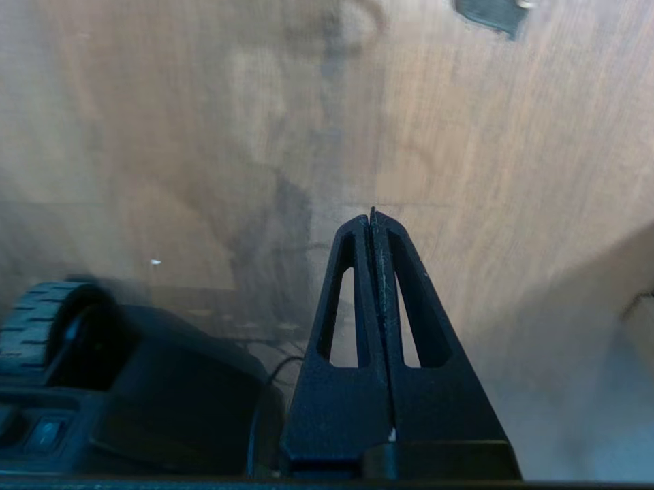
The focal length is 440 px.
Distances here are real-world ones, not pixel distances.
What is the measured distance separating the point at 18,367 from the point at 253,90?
370 mm

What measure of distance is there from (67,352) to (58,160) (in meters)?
0.20

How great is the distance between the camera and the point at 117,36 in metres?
0.37

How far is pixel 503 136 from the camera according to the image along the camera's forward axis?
0.41m

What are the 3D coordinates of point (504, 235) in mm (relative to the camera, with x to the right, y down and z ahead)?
(198, -12, 483)

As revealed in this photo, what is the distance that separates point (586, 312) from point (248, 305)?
1.435ft

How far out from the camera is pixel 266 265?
52.2 cm

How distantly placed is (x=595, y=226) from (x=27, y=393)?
59.8 centimetres

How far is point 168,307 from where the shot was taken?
0.57m

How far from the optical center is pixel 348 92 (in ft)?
1.29

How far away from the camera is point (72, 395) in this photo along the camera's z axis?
40.2 cm

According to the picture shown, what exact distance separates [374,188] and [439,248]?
111 mm

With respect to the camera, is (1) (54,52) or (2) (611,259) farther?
(2) (611,259)

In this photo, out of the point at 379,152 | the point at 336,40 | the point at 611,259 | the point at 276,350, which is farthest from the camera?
the point at 276,350

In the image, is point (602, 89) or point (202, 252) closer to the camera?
point (602, 89)

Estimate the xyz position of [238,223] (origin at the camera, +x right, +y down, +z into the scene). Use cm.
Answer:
(-9.9, -2.4, 48.7)

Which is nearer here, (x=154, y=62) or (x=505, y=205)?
(x=154, y=62)

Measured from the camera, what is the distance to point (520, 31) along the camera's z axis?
0.36 m

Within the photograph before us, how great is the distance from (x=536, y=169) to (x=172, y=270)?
42.5cm

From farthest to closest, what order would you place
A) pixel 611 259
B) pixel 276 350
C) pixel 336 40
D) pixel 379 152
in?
pixel 276 350 → pixel 611 259 → pixel 379 152 → pixel 336 40

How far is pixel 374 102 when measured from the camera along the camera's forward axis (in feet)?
1.30

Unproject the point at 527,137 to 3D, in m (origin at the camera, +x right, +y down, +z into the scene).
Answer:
(0.192, -0.103, 0.413)

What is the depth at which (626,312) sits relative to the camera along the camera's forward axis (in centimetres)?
55.2
